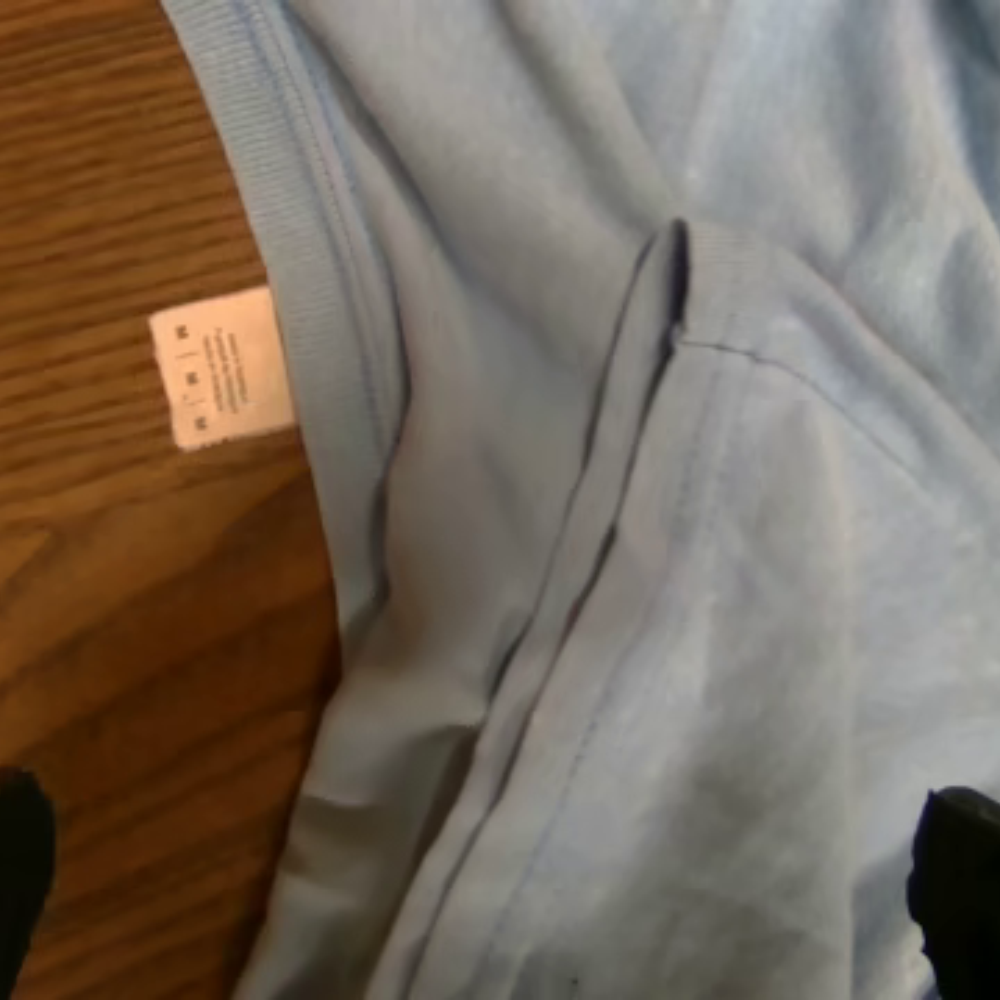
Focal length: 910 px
The physical width of the white tag comes out to 2 centimetres.
In camera coordinates, the white tag has a depth of 17 centimetres.
